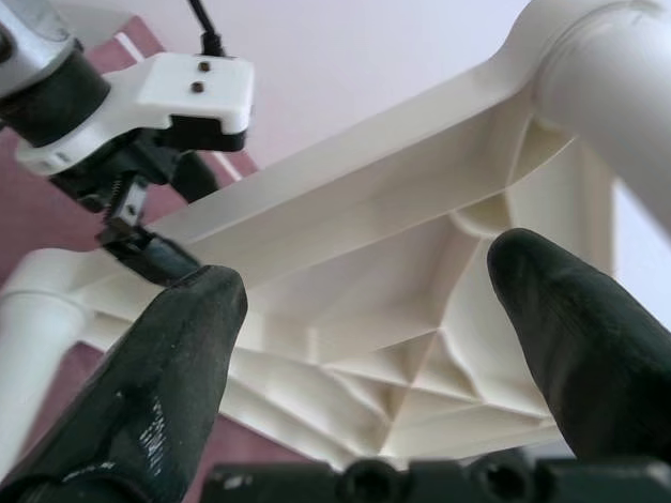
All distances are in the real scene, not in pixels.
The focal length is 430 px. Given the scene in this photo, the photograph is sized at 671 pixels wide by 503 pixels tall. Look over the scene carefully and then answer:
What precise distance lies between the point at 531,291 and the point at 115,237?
0.180 meters

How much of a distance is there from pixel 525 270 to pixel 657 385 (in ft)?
0.110

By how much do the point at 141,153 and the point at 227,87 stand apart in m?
0.053

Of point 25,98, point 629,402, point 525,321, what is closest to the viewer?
point 629,402

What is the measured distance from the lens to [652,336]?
0.062 meters

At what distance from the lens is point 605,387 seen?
0.063 metres

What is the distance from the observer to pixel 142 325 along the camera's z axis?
7.1 cm

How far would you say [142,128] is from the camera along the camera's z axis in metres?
0.200

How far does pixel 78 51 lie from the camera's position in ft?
0.618

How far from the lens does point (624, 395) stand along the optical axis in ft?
0.197

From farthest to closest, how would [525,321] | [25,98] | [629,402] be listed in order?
1. [25,98]
2. [525,321]
3. [629,402]

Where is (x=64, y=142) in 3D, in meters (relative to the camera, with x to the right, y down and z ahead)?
(-0.118, -0.047, 0.186)

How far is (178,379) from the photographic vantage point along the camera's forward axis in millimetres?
65

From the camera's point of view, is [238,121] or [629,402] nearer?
[629,402]

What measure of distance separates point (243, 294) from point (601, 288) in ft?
0.243

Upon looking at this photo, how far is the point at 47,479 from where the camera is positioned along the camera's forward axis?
0.053 metres

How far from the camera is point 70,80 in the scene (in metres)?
0.183

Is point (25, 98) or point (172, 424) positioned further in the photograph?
point (25, 98)

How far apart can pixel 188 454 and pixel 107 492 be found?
0.049ft

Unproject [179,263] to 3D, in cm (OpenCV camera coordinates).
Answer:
(-7.5, 0.6, 20.9)

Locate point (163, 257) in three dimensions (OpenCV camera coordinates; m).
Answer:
(-0.082, 0.003, 0.205)

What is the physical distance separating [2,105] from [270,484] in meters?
0.205

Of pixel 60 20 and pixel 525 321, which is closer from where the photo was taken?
pixel 525 321
